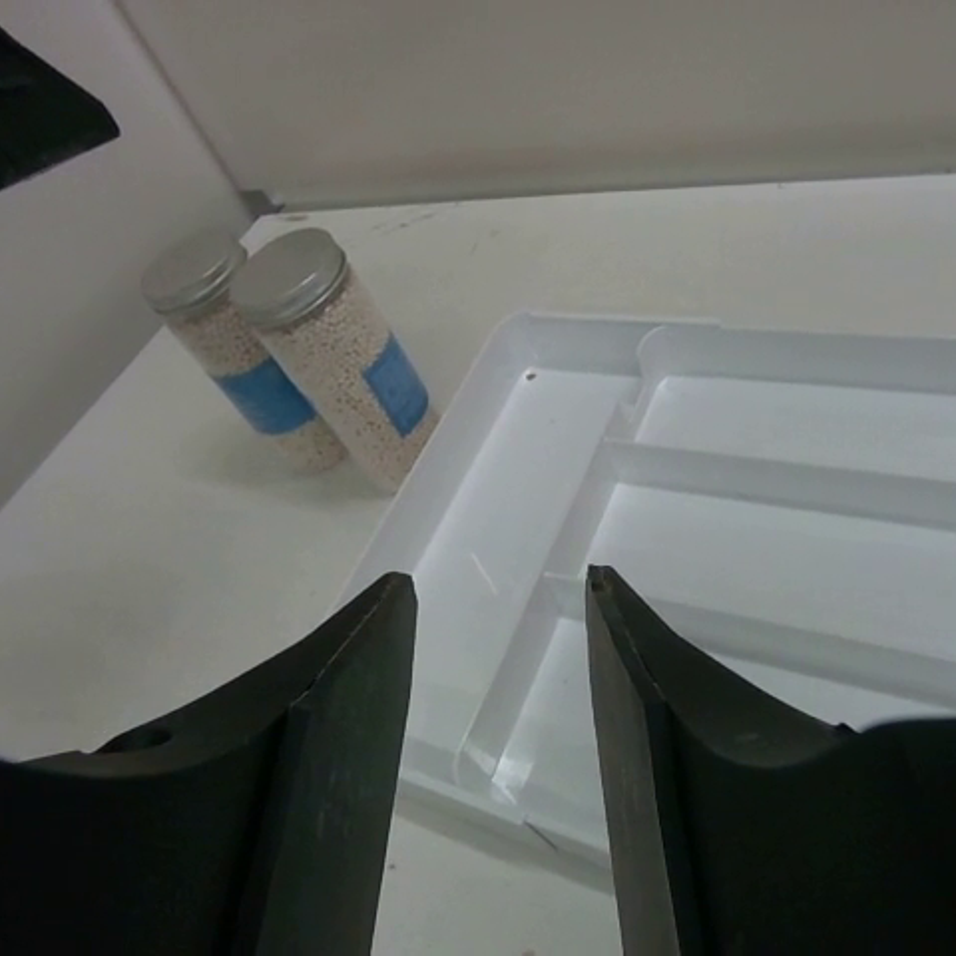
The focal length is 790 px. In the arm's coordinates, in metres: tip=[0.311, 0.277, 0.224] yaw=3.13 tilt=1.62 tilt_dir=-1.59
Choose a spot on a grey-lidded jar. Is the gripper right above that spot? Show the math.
Grey-lidded jar: pixel (188, 279)
Where the gripper would land: (692, 882)
Offset right in the picture ≈ -0.195 m
Offset up in the picture ≈ 0.269 m
Picture right, in the arm's axes = (cos(yaw), sin(yaw)) = (cos(3.13), sin(3.13)) = (-1.000, 0.012)
Picture up, in the arm's axes = (-sin(yaw), cos(yaw)) = (-0.012, -1.000)
Move = offset right × picture right + offset up × picture up = -0.195 × (-1.000, 0.012) + 0.269 × (-0.012, -1.000) = (0.192, -0.271) m
Target = tip + move = (0.311, 0.277) + (0.192, -0.271) = (0.503, 0.006) m
Distance to move = √(0.192² + (-0.271)²) = 0.332 m
Lined up (within 0.02 m)? 0.332 ≥ 0.02, so no
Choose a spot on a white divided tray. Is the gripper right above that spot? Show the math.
White divided tray: pixel (895, 526)
Where the gripper would land: (692, 882)
Offset right in the picture ≈ 0.112 m
Offset up in the picture ≈ 0.136 m
Picture right, in the arm's axes = (cos(yaw), sin(yaw)) = (cos(3.13), sin(3.13)) = (-1.000, 0.012)
Picture up, in the arm's axes = (-sin(yaw), cos(yaw)) = (-0.012, -1.000)
Move = offset right × picture right + offset up × picture up = 0.112 × (-1.000, 0.012) + 0.136 × (-0.012, -1.000) = (-0.114, -0.135) m
Target = tip + move = (0.311, 0.277) + (-0.114, -0.135) = (0.197, 0.142) m
Distance to move = √((-0.114)² + (-0.135)²) = 0.177 m
Lined up (within 0.02 m)? 0.177 ≥ 0.02, so no
